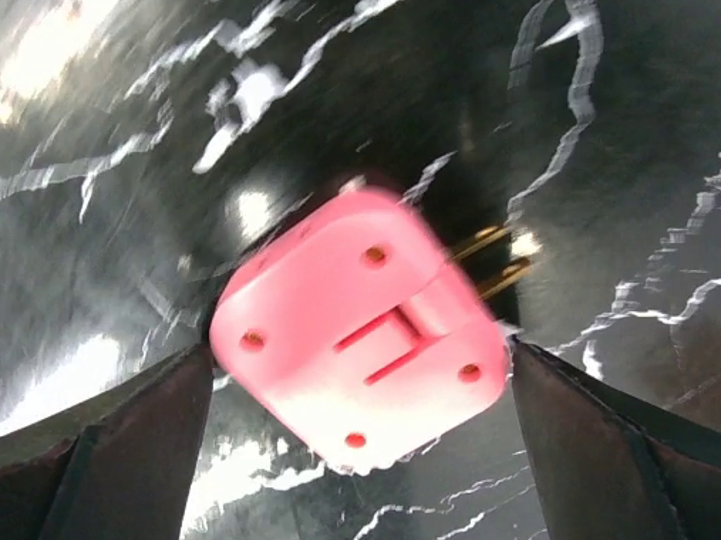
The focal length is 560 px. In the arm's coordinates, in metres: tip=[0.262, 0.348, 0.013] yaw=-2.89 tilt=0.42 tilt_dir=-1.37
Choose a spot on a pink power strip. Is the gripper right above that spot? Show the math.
Pink power strip: at (350, 326)
Spot straight below the gripper: (360, 355)
Error right in the image: about -0.002 m
Error up in the image: about 0.017 m
Image right, in the arm's axes = (cos(yaw), sin(yaw)) = (cos(-2.89), sin(-2.89)) = (-0.969, -0.249)
Image up, in the arm's axes = (-sin(yaw), cos(yaw)) = (0.249, -0.969)
Move = error right * image right + error up * image up = -0.002 * (-0.969, -0.249) + 0.017 * (0.249, -0.969) = (0.006, -0.016) m
Target = tip + move = (0.262, 0.348) + (0.006, -0.016) = (0.268, 0.332) m
Distance to move = sqrt(0.006^2 + (-0.016)^2) = 0.017 m
Lined up (within 0.02 m)? 0.017 < 0.02, so yes
